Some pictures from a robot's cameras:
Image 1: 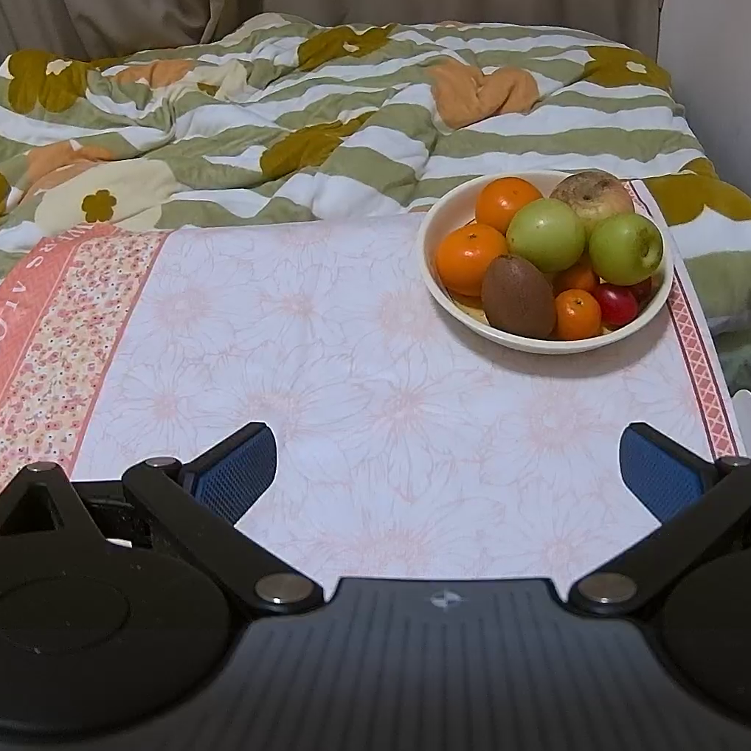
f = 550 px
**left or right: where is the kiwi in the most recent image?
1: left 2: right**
2

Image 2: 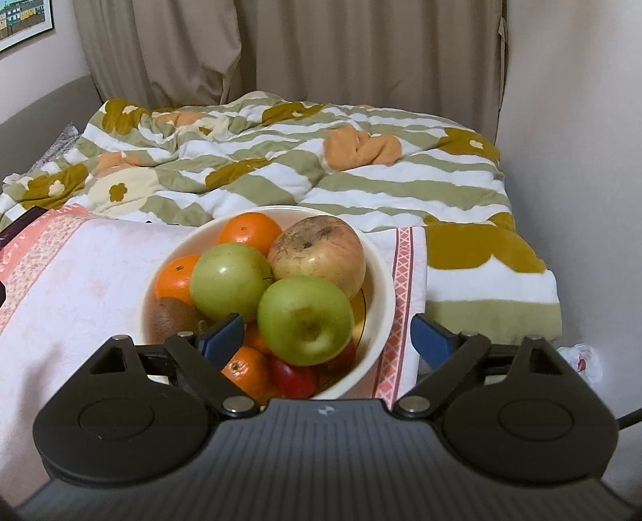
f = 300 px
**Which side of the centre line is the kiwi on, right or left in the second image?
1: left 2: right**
1

